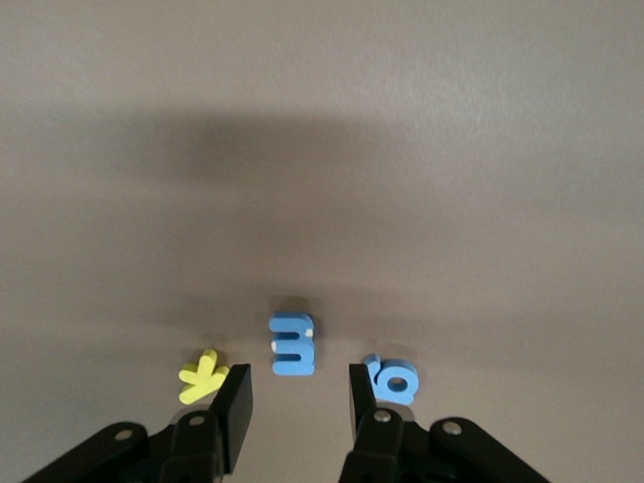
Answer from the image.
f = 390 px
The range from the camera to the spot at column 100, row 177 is 20.2 centimeters.
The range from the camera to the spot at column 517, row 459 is 9.5 centimeters.
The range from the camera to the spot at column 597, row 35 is 17.0 centimeters.
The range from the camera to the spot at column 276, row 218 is 20.3 centimeters.
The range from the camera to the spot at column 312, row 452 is 24.5 centimeters.
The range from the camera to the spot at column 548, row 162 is 18.6 centimeters.
